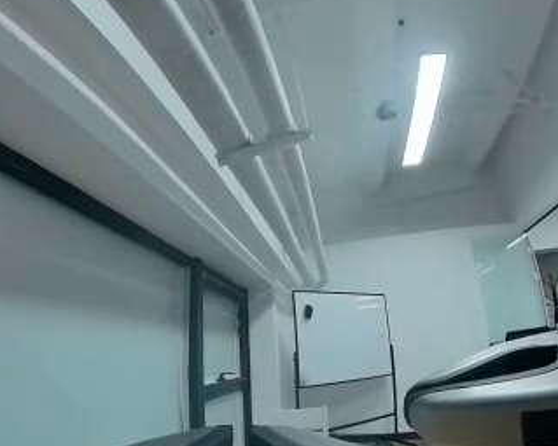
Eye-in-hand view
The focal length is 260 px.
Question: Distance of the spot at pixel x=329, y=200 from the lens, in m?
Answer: It's roughly 3.945 m from the lens.

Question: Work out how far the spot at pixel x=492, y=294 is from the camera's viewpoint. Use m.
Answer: Around 2.874 m.

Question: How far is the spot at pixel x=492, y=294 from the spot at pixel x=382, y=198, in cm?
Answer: My estimate is 196.0 cm.

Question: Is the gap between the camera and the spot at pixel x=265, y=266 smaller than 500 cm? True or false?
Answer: true

